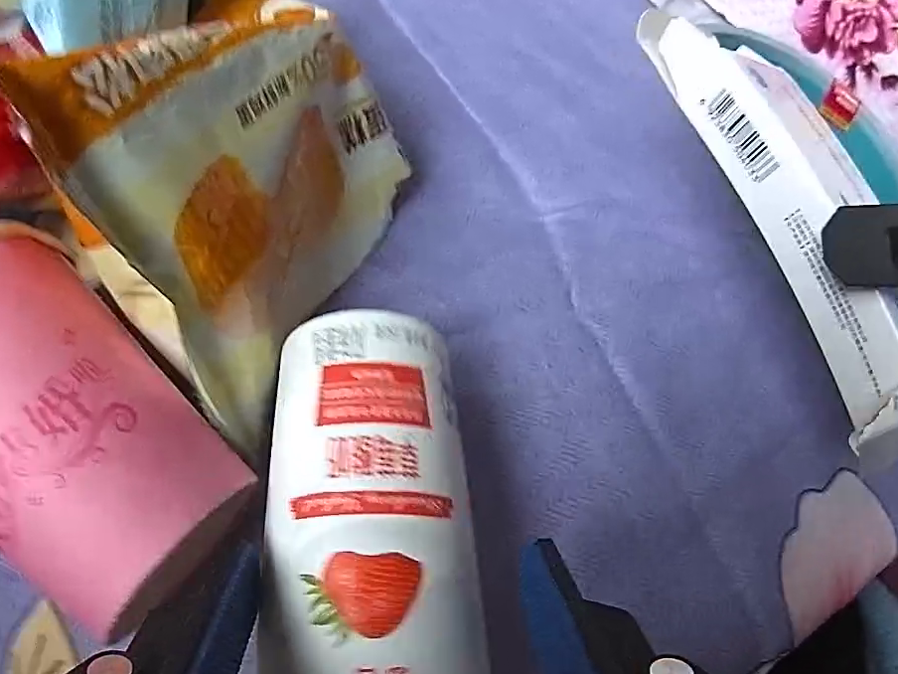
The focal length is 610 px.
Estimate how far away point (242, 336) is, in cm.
13.9
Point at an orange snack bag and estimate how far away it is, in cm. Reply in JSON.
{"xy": [224, 186], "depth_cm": 12.4}
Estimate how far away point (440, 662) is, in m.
0.105
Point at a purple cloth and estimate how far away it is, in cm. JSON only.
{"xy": [552, 156], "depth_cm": 21.1}
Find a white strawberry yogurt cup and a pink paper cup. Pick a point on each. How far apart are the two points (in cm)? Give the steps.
White strawberry yogurt cup: at (369, 584), depth ≈ 10.9 cm
Pink paper cup: at (46, 415), depth ≈ 10.8 cm
Gap across the image ≈ 7.1 cm
Depth gap = 10.9 − 10.8 = 0.1 cm
Straight-line distance = √(gap across the image² + depth gap²) = √(7.1² + 0.1²) = 7.1 cm
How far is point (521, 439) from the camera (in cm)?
17.1
